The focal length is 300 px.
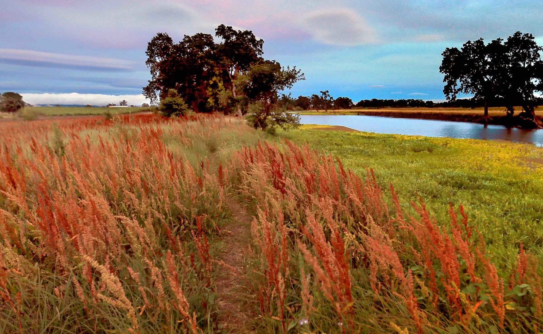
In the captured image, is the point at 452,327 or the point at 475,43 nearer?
the point at 452,327

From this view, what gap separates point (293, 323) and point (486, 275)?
144 centimetres

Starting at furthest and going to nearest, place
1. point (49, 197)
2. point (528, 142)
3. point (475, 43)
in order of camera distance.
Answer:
point (475, 43) > point (528, 142) > point (49, 197)

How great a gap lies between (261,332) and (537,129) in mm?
43503

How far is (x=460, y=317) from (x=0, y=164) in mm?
8111

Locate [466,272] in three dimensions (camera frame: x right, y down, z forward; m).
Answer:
(1.93, 1.03, 2.68)

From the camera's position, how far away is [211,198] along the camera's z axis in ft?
16.9

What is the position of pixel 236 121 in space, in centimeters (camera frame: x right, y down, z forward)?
(-213, -319, 2091)

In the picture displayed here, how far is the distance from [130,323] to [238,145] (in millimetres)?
8837

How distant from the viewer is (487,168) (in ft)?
30.4

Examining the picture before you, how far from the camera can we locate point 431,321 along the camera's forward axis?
2.11 metres

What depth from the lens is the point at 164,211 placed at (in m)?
4.79

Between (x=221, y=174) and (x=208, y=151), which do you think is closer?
(x=221, y=174)

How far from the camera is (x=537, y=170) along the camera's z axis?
844 centimetres

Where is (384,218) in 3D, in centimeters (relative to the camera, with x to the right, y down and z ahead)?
(164, 72, 400)

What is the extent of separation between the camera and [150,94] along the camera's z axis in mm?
39436

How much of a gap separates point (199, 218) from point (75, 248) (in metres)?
1.31

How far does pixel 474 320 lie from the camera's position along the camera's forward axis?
80.7 inches

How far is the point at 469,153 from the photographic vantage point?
12.9 m

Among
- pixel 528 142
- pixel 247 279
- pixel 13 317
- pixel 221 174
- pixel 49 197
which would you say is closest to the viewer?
pixel 13 317

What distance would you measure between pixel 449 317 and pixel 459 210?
3563 millimetres

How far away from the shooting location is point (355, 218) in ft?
13.7
